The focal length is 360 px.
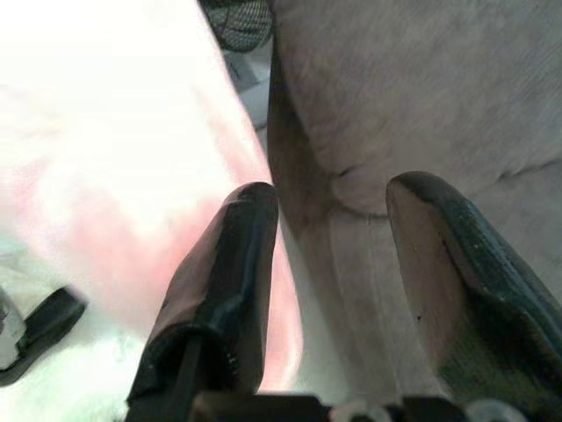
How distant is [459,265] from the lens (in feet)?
0.204

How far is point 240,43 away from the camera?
0.483m

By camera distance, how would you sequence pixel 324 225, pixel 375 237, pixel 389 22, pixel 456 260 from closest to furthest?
pixel 456 260, pixel 389 22, pixel 375 237, pixel 324 225

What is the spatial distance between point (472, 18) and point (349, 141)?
98mm

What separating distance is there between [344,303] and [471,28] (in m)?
0.268

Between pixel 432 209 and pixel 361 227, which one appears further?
pixel 361 227

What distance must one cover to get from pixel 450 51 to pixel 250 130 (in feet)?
0.416

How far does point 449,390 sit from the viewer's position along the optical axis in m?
0.069

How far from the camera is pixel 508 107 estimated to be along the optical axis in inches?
8.97

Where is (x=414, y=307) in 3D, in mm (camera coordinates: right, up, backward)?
(33, -25, -87)

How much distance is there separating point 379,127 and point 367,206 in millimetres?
68

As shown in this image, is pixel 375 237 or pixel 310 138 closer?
pixel 310 138

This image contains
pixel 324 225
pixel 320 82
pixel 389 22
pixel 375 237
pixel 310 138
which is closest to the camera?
pixel 389 22

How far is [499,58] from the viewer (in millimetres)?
214

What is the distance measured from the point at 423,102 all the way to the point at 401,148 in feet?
0.099

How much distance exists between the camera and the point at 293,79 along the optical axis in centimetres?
25.6

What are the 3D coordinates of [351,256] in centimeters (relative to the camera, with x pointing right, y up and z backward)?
(6.7, -4.9, -33.7)

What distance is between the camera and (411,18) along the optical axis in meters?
0.204

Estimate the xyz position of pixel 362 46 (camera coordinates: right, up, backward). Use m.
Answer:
(0.049, 0.095, -0.212)

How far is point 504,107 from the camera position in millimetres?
227

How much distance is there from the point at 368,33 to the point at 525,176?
190 millimetres

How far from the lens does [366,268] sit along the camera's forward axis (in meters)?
0.326
